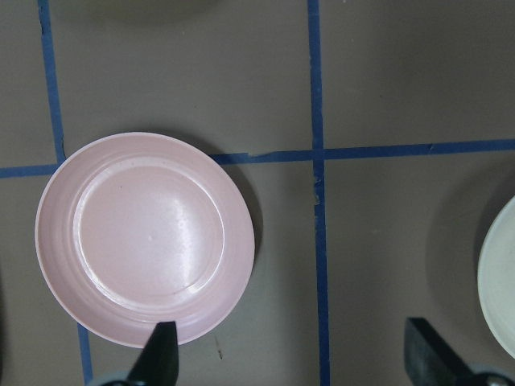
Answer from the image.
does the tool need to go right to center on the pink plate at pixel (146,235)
No
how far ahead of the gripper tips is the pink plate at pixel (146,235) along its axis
0.201 metres
